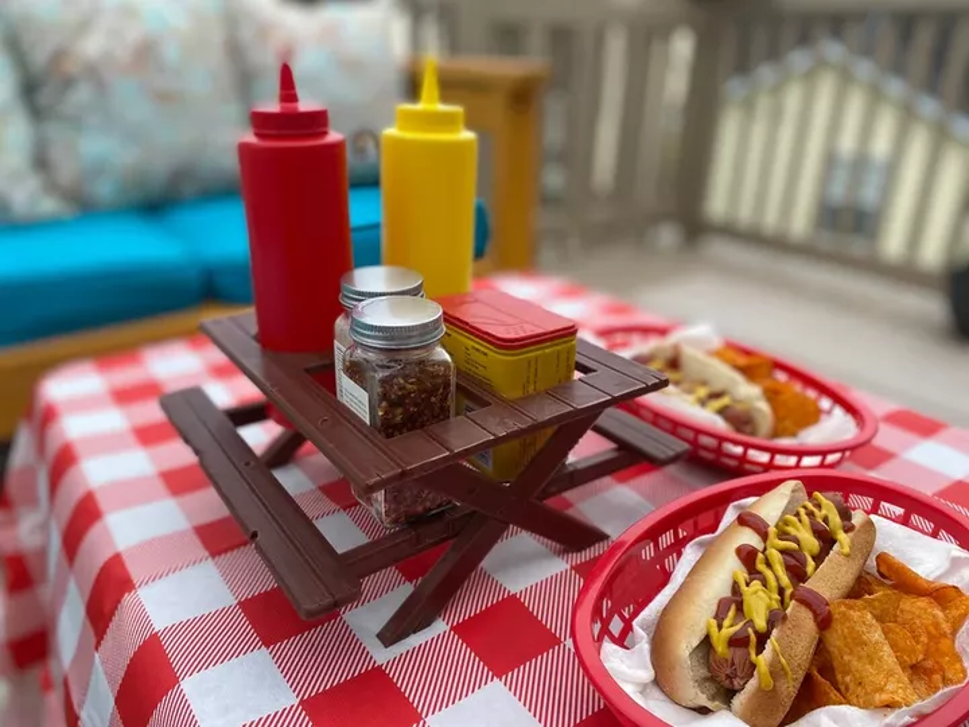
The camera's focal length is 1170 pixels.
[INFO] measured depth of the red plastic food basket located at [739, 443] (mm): 684
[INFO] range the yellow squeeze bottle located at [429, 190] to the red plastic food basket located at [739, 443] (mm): 232
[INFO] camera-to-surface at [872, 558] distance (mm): 601
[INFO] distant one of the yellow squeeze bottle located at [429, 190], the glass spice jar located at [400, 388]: yellow squeeze bottle
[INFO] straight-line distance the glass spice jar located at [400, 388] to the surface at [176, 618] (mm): 167
